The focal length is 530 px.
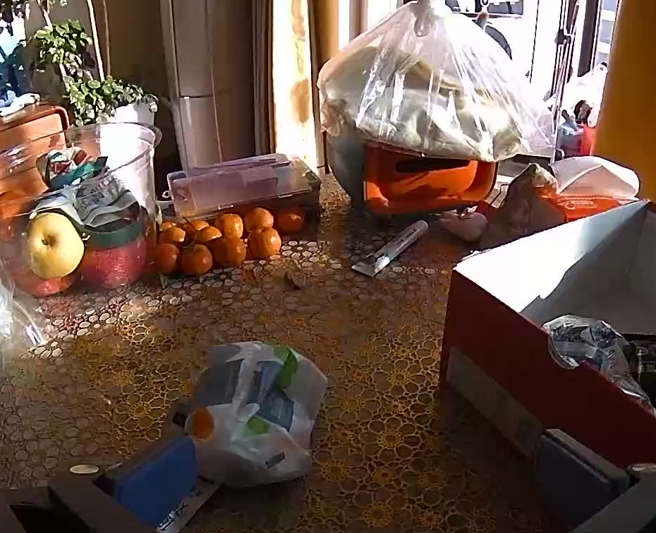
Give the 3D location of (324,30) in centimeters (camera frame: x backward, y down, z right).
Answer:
(-158.1, -75.8, -2.0)

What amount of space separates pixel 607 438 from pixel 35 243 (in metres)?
0.51

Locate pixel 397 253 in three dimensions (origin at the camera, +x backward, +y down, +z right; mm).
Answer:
(-589, -15, 77)

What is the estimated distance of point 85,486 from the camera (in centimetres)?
8.4

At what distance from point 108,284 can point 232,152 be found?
1.31 metres

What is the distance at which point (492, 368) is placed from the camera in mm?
356

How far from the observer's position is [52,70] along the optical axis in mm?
1478

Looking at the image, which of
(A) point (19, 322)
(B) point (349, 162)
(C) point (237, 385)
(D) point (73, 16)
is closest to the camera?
(C) point (237, 385)

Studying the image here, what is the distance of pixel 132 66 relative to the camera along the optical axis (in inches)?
65.00

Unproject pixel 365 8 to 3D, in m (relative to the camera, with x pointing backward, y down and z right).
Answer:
(-1.531, -0.817, 0.106)

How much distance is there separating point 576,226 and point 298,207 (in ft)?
1.12

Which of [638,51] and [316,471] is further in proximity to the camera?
[638,51]

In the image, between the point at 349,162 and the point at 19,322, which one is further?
the point at 349,162

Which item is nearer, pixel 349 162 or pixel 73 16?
pixel 349 162

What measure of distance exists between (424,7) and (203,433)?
18.49 inches

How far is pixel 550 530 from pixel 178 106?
1.73m

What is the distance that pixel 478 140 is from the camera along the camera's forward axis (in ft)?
1.87

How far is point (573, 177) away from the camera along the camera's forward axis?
0.55 m

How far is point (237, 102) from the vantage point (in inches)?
66.48

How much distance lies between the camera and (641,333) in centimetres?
46.0

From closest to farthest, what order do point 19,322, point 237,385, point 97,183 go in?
point 237,385, point 19,322, point 97,183

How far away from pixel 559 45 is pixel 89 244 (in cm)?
251.4

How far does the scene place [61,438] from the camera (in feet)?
1.23
